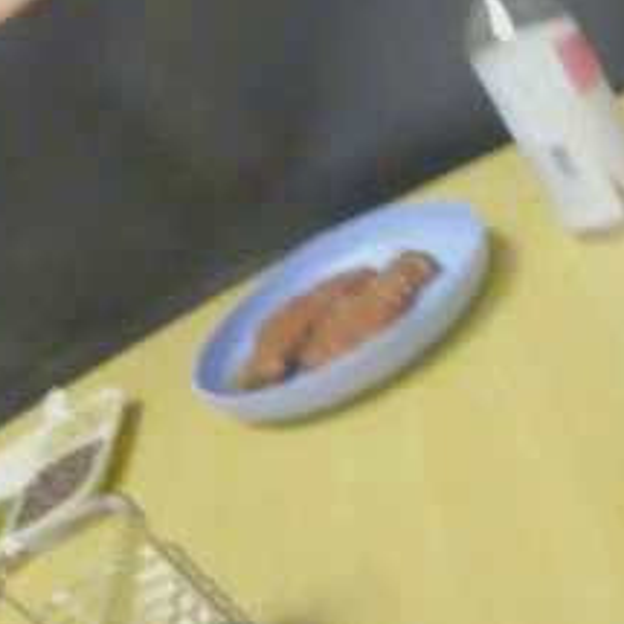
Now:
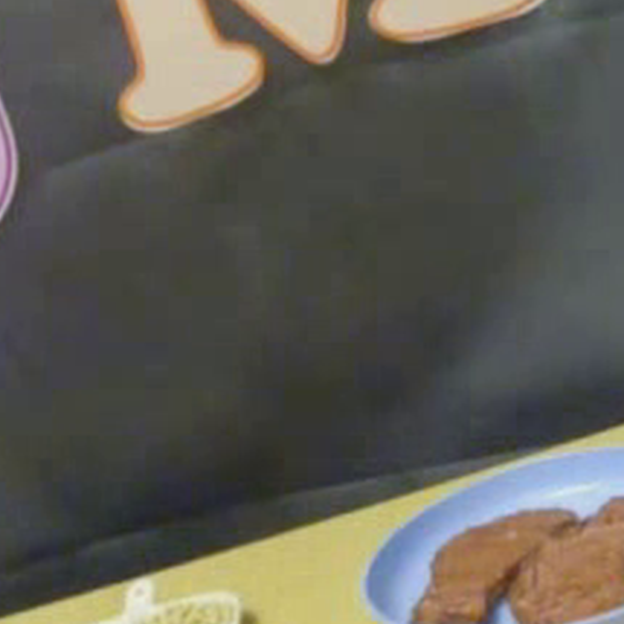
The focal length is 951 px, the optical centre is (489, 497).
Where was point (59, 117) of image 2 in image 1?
out of view
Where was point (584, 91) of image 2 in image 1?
out of view
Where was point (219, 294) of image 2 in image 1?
[87, 137]
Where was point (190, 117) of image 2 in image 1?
[17, 4]
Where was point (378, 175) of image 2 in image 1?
[196, 7]
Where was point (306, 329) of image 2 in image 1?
[169, 150]
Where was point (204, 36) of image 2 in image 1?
out of view
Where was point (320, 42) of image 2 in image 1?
out of view
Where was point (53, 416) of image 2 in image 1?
out of view
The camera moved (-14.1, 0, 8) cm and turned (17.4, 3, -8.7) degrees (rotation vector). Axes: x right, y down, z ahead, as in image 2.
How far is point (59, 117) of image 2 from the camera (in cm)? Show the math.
Same point in image 1: out of view, so can't triangulate
Depth ≈ 65.7 cm
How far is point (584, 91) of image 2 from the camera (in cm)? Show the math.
Same point in image 1: out of view, so can't triangulate
Depth ≈ 66.8 cm
